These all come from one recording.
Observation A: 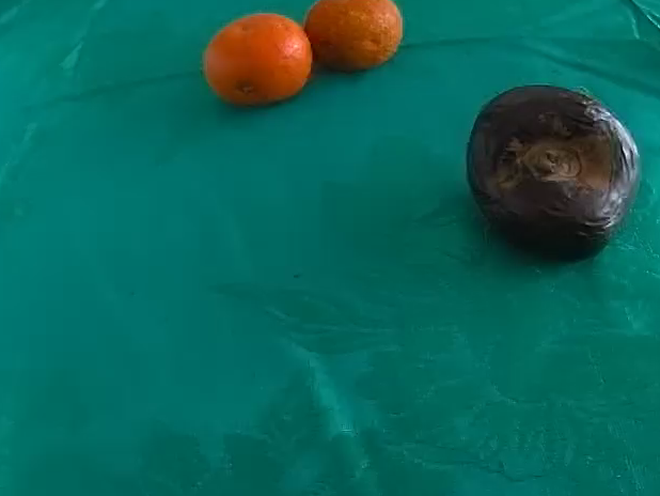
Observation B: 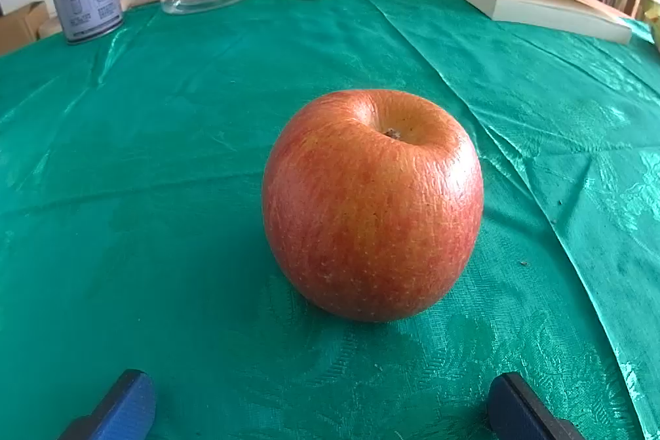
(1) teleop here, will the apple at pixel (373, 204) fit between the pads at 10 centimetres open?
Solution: yep
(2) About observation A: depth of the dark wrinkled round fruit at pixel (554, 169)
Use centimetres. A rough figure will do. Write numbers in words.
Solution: fourteen centimetres
